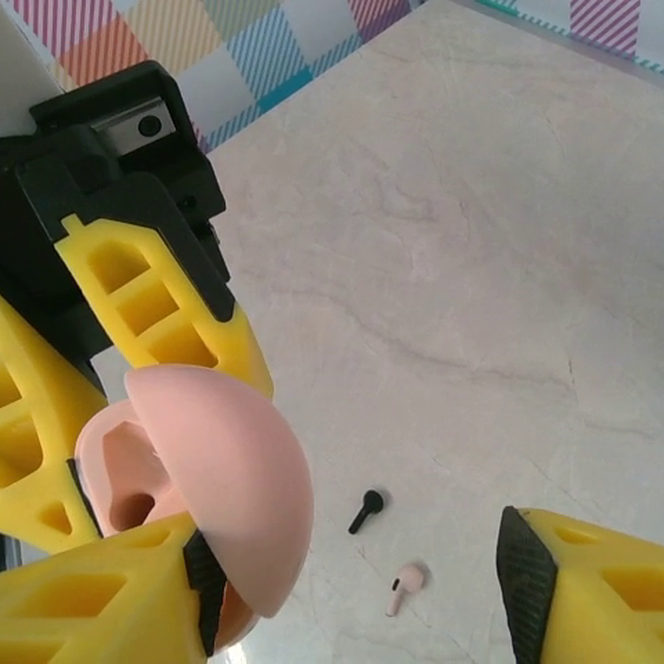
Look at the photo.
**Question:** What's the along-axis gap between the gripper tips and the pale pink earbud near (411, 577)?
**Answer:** 171 mm

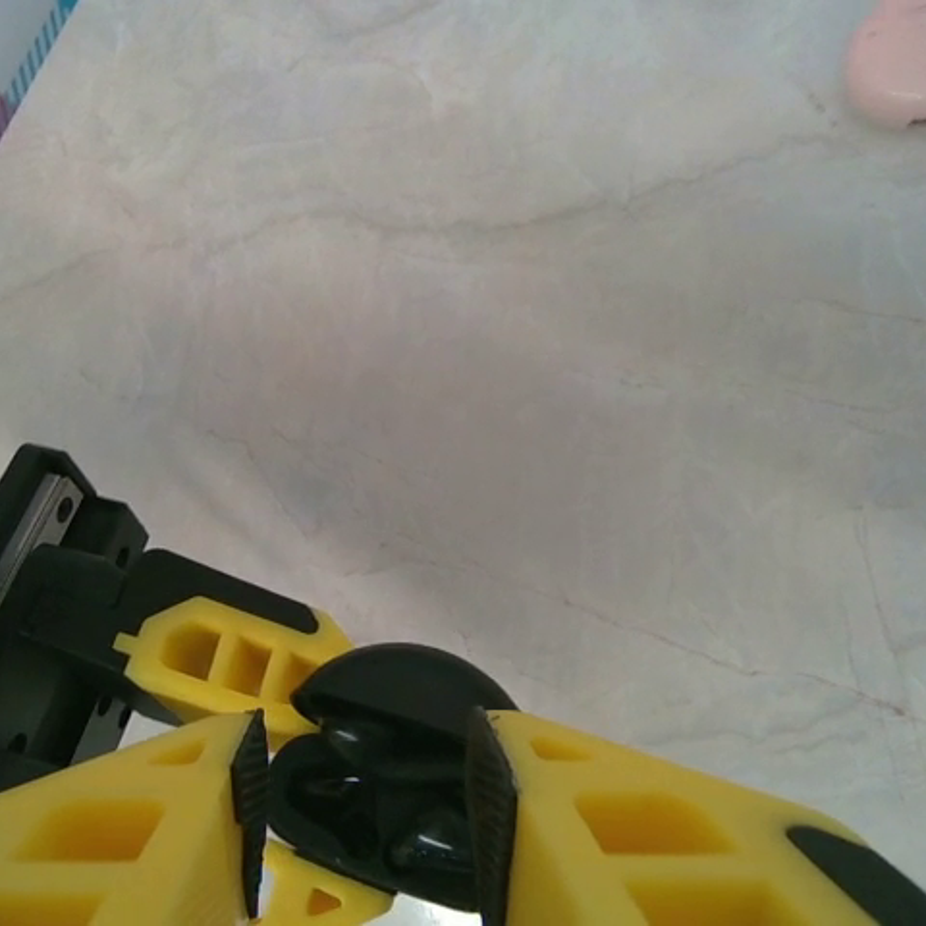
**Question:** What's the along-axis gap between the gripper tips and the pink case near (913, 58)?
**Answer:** 197 mm

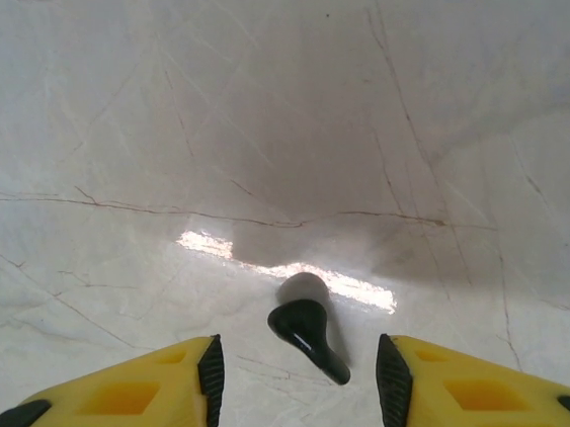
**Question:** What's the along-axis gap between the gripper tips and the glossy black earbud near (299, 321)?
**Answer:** 17 mm

